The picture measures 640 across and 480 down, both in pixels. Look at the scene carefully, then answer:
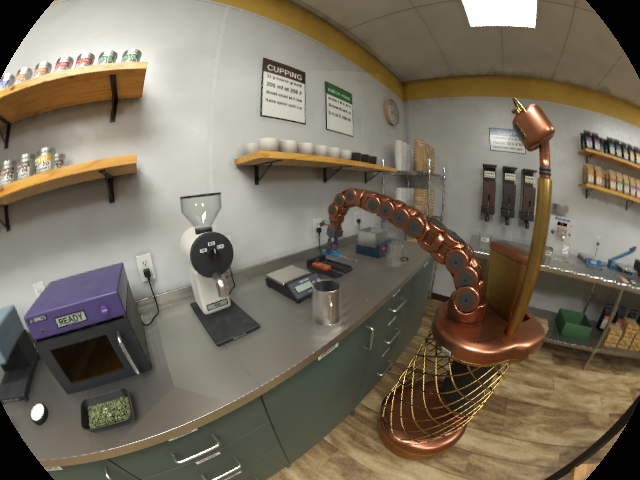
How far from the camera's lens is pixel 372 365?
1017mm

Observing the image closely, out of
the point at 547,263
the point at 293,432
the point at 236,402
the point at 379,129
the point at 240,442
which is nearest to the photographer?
the point at 236,402

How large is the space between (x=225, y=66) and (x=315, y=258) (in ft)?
3.762

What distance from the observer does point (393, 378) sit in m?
1.334

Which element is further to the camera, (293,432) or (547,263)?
(547,263)

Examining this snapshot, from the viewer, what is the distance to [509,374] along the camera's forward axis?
1034 millimetres

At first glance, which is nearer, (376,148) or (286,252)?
(286,252)

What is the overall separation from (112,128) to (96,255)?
1.616 feet

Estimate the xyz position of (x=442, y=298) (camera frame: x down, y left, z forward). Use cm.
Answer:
(72.7, -152.2, 231.8)

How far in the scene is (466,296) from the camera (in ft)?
1.967

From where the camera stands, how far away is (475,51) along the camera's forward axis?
1.034 m

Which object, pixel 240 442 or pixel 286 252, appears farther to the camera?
pixel 286 252

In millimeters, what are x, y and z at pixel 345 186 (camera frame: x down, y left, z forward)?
(-392, -187, 1543)

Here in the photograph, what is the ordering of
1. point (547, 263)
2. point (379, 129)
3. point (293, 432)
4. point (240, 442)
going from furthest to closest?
point (379, 129) → point (547, 263) → point (293, 432) → point (240, 442)

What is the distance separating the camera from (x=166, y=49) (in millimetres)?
500

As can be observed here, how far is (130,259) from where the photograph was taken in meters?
0.628

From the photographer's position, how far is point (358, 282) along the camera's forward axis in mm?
1018

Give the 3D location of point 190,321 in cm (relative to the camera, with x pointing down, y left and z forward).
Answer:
(30.6, 48.7, 67.1)

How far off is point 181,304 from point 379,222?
176.7cm

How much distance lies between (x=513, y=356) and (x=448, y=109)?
2.429 m

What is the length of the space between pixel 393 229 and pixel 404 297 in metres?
1.273

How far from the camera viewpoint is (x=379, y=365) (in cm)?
111.1

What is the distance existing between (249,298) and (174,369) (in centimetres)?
46.3
